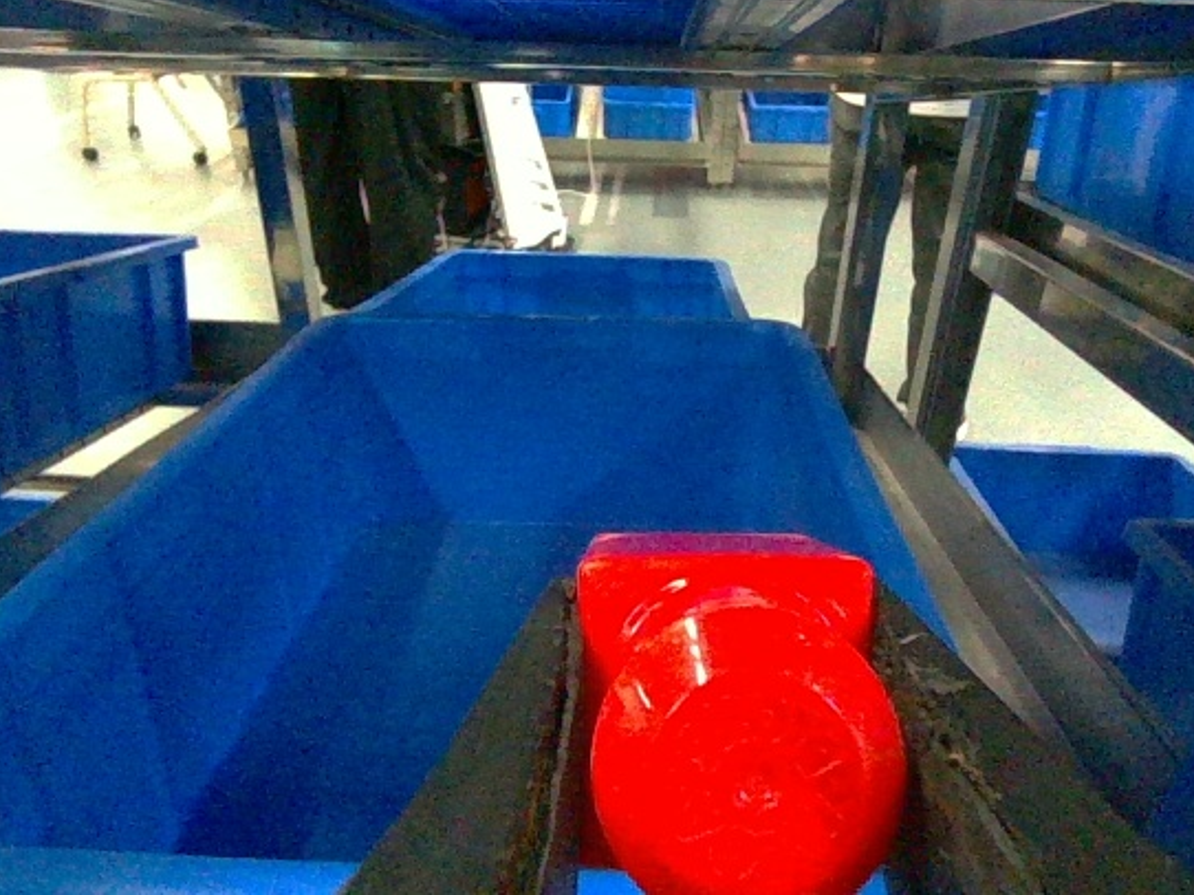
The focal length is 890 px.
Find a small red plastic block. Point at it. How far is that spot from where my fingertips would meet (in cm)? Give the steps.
Where the fingertips would meet: pixel (701, 587), depth: about 10.1 cm
Small red plastic block: pixel (750, 746), depth: about 7.1 cm
Forward = object depth - fingertip depth = 7.1 - 10.1 = -3.0 cm
Right of the fingertips: about 0.1 cm
Down from the fingertips: about 0.6 cm
Distance = sqrt(forward^2 + right^2 + down^2) = sqrt((-3.0)^2 + 0.1^2 + 0.6^2) = 3.1 cm
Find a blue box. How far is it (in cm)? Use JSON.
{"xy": [465, 283], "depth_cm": 105.3}
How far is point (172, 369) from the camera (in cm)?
108.3
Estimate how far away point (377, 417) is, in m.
0.64
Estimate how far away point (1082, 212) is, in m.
0.87
